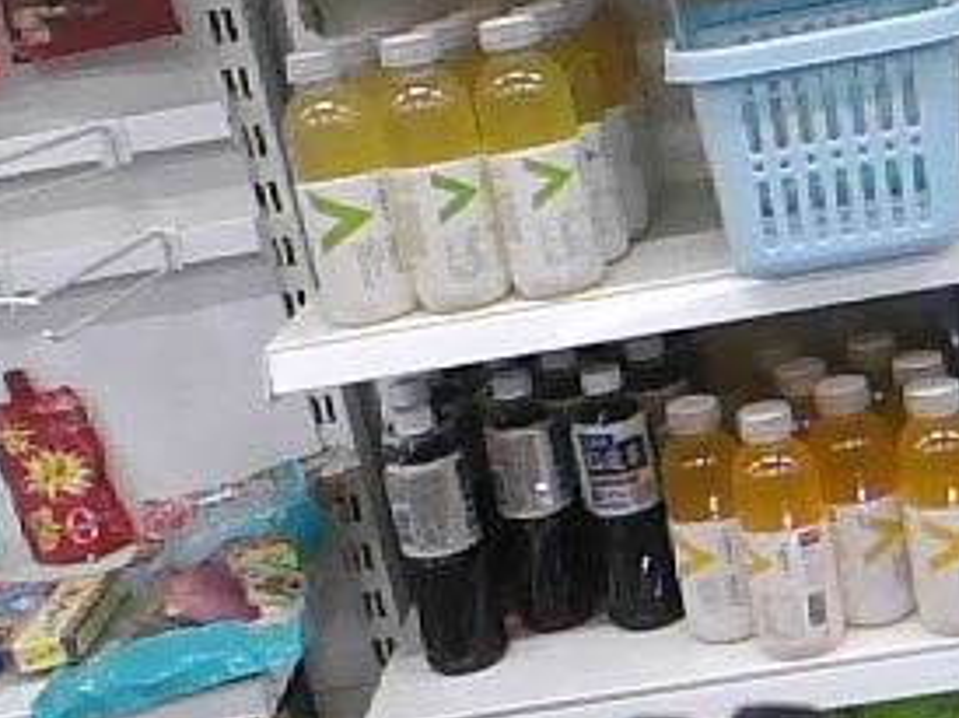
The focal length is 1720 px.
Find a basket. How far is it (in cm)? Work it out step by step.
Location: (827, 85)
Edges: (699, 115), (957, 66)
Size in the image = √((957 − 699)² + (115 − 66)²) = 263 px
Real size ≈ 16.1 cm
Distance = focal length × real size / size in the image = 1720 × 16.1 / 263 = 105.3 cm
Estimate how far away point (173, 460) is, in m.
1.553
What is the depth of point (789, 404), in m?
1.293
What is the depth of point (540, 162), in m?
1.123
